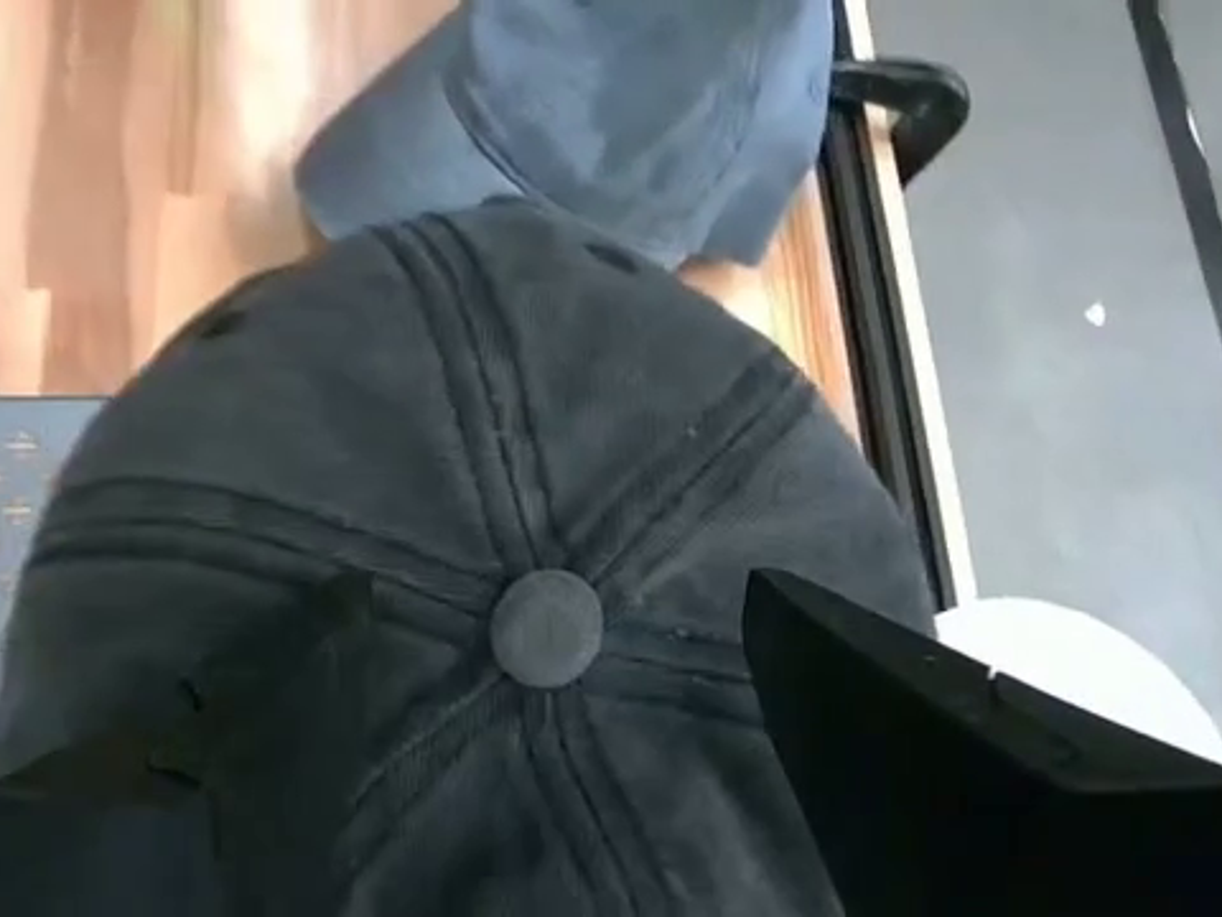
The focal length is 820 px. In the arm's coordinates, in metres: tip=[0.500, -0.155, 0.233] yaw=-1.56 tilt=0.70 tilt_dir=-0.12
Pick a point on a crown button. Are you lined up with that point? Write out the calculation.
Crown button: at (548, 625)
Where the gripper would land, going straight down: (571, 599)
Gap right in the image ≈ -0.003 m
Gap up in the image ≈ -0.004 m
Image right, in the arm's axes = (cos(yaw), sin(yaw)) = (cos(-1.56), sin(-1.56)) = (0.011, -1.000)
Image up, in the arm's axes = (-sin(yaw), cos(yaw)) = (1.000, 0.011)
Move = gap right × image right + gap up × image up = -0.003 × (0.011, -1.000) + (-0.004) × (1.000, 0.011) = (-0.004, 0.003) m
New position = tip + move = (0.500, -0.155) + (-0.004, 0.003) = (0.496, -0.152) m
Length of the move = √((-0.004)² + 0.003²) = 0.005 m
Lined up (within 0.02 m)? 0.005 < 0.02, so yes
